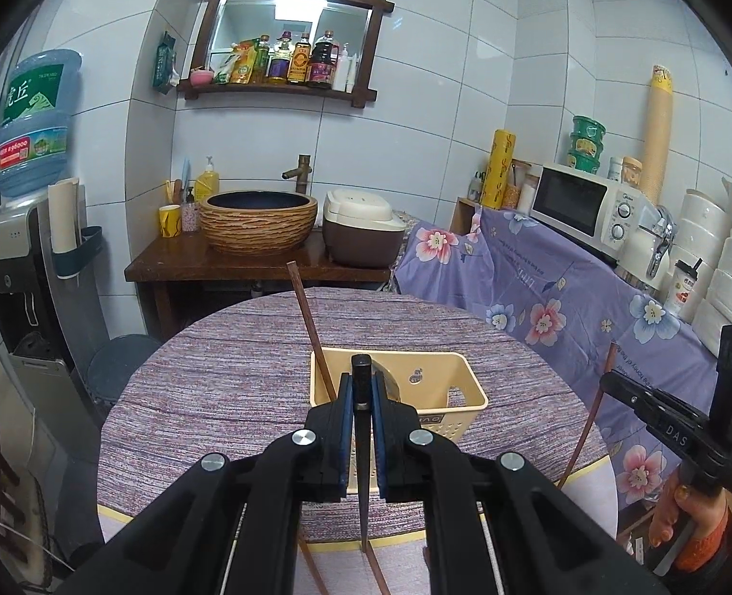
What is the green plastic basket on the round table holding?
The basket is cream, not green.
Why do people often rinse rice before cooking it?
Rinsing washes off loose starch so the cooked grains are less sticky.
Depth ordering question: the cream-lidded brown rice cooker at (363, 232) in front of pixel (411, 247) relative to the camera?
yep
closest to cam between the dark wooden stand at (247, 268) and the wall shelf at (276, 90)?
the dark wooden stand
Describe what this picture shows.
A gripper reaches toward a plastic basket on a round table in a white-tiled room, with a basin, a microwave and bottles in the background.
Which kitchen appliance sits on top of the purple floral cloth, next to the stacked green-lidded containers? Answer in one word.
Microwave
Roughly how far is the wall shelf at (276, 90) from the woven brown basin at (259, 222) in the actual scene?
588mm
